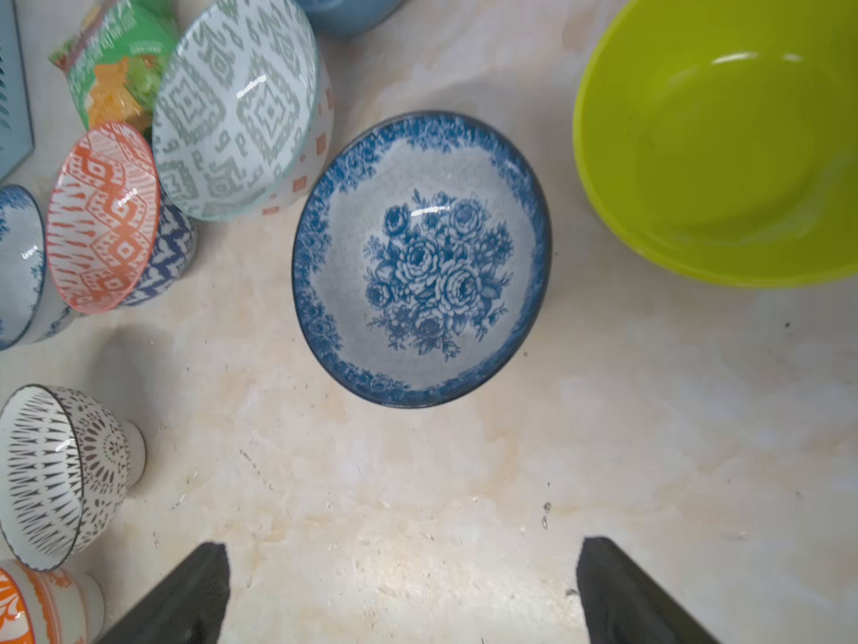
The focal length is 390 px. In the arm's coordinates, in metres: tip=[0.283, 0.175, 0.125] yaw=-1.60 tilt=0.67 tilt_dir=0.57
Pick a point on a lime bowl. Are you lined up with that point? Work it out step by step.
Lime bowl: at (770, 134)
Going straight down, the gripper lands at: (490, 443)
Offset right in the image: about 0.111 m
Offset up in the image: about 0.122 m
Image right, in the arm's axes = (cos(yaw), sin(yaw)) = (cos(-1.60), sin(-1.60)) = (-0.029, -1.000)
Image up, in the arm's axes = (-sin(yaw), cos(yaw)) = (1.000, -0.029)
Move = offset right * image right + offset up * image up = 0.111 * (-0.029, -1.000) + 0.122 * (1.000, -0.029) = (0.119, -0.115) m
Goal = tip + move = (0.283, 0.175) + (0.119, -0.115) = (0.402, 0.060) m
Distance to move = sqrt(0.119^2 + (-0.115)^2) = 0.165 m
Lined up (within 0.02 m)? 0.165 >= 0.02, so no
